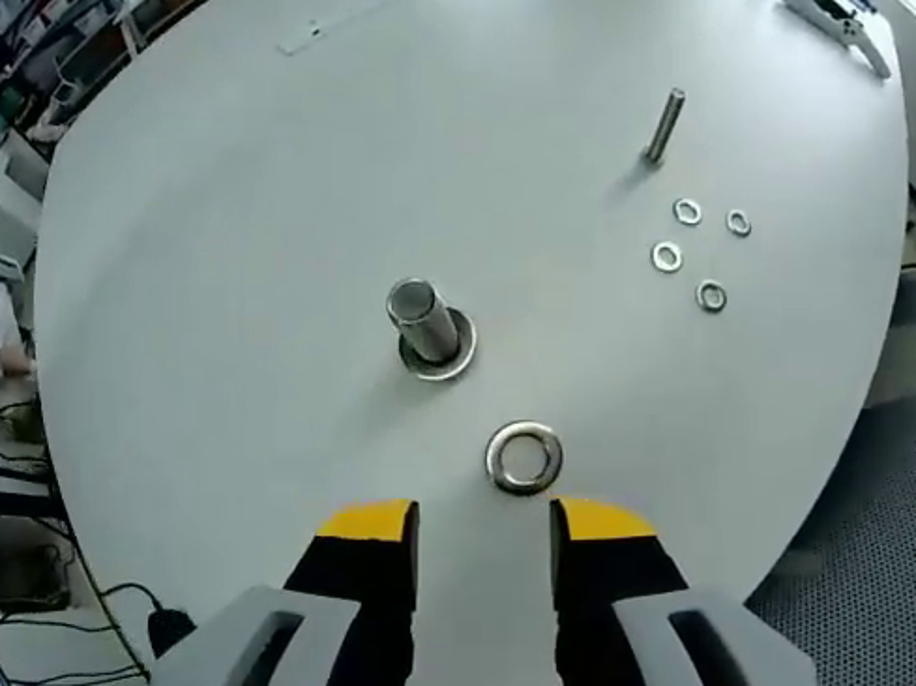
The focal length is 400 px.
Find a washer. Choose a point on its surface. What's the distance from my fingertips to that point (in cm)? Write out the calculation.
Where the fingertips would meet: pixel (471, 477), depth ≈ 12.4 cm
Washer: pixel (519, 430), depth ≈ 18.4 cm
Ahead = object depth - fingertip depth = 18.4 - 12.4 = 6.0 cm
Right of the fingertips ≈ 2.2 cm
Down from the fingertips ≈ 0.0 cm
Distance = √(ahead² + right² + down²) = √(6.0² + 2.2² + 0.0²) = 6.4 cm
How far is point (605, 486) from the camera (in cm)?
17.3
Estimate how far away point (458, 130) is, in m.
0.250
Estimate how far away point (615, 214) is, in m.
0.220
